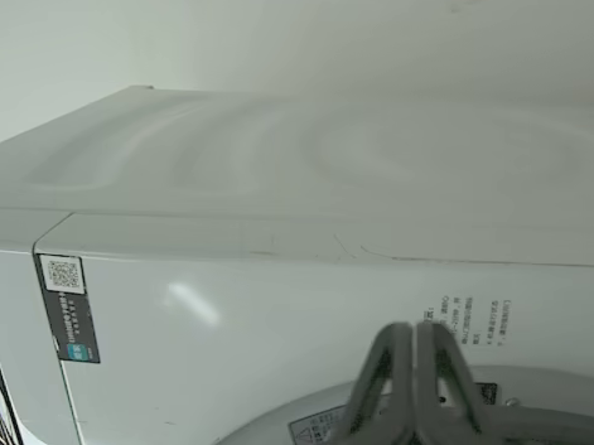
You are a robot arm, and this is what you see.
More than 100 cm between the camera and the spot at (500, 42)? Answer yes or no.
no

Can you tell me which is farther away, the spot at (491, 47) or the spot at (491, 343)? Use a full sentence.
Of the spot at (491, 47) and the spot at (491, 343), the camera is farther from the spot at (491, 47).

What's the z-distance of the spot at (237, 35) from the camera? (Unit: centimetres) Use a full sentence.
Looking through the camera, the spot at (237, 35) is about 91.0 cm away.

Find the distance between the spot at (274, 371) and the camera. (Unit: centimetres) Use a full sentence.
Judging by eye, the spot at (274, 371) is 35.5 cm from the camera.

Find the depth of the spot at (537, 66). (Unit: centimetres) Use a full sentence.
The z-distance from the camera to the spot at (537, 66) is 84.4 cm.

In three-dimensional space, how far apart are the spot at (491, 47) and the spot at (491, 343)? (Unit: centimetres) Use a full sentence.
The straight-line distance between the spot at (491, 47) and the spot at (491, 343) is 62.1 cm.

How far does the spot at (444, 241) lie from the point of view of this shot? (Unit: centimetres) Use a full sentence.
The spot at (444, 241) lies at roughly 34.3 cm from the camera.

